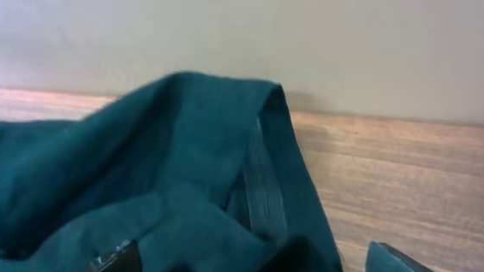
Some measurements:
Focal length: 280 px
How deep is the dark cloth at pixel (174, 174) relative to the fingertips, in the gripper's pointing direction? Approx. 9.6 cm.
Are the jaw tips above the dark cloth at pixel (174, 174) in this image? No.
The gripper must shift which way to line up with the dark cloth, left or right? Left.
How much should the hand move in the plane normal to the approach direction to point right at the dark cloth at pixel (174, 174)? 6.0 cm left and 2.1 cm down.
